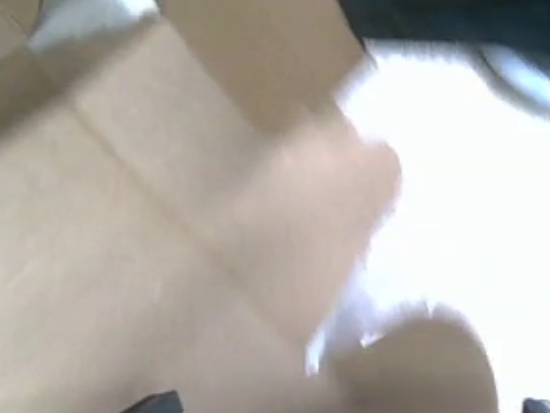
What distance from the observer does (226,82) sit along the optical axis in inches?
6.94

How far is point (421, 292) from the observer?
0.186 metres

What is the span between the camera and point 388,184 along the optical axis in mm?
189

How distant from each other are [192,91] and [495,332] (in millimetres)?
96

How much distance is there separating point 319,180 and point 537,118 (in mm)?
66

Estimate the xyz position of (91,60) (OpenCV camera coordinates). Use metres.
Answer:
(-0.040, -0.032, 0.178)

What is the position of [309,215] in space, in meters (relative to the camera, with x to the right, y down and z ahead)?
(0.009, 0.002, 0.183)

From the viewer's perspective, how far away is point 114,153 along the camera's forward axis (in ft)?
0.576

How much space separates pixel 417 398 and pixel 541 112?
8.6 cm

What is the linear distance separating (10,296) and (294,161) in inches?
2.73

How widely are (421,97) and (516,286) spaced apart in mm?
56

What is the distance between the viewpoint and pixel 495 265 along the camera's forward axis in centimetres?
19.2

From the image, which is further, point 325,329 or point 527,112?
point 527,112

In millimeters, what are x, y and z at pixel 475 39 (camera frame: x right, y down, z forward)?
(23, -19, 87)

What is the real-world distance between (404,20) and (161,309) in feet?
0.320

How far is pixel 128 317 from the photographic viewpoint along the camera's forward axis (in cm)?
16.9

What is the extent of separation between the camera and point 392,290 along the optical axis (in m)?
0.184

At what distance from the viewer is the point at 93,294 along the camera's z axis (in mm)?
169

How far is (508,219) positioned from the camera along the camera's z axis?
19.5cm

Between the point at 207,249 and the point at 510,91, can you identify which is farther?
the point at 510,91
